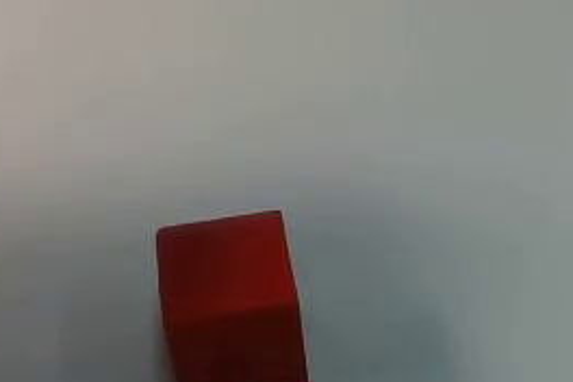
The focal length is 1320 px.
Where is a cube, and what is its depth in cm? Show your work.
Pixel: (233, 315)
Edge pixels: (164, 320), (297, 298)
Size in the image = sqrt((297 - 164)**2 + (320 - 298)**2) = 135 px
True size ~ 4.7 cm
Distance from the camera = focal length * true size / size in the image = 1320 * 4.7 / 135 = 46.0 cm
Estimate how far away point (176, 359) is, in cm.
47.5
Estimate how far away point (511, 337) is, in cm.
51.8
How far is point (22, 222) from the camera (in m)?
0.573
